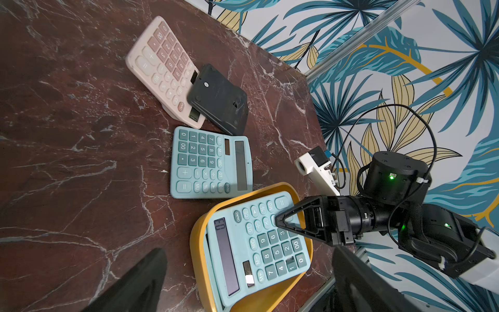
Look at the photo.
Is the larger teal calculator @ 258,255 inside 300 millimetres of the manipulator's finger tips? Yes
